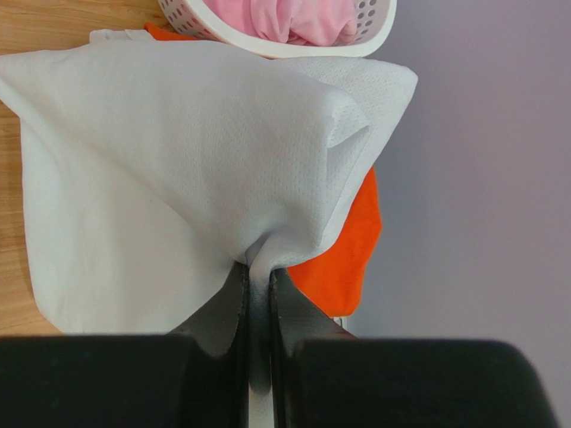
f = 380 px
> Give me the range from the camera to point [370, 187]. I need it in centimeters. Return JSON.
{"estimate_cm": 36.0}
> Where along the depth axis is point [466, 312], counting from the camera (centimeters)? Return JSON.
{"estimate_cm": 40.5}
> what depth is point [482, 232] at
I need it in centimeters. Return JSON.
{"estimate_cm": 38.6}
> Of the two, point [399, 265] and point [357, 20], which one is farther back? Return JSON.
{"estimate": "point [399, 265]"}
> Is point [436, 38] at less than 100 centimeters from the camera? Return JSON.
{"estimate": true}
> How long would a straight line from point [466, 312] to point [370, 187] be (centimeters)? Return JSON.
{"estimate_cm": 17.3}
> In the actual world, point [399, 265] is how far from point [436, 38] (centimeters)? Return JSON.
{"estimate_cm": 24.7}
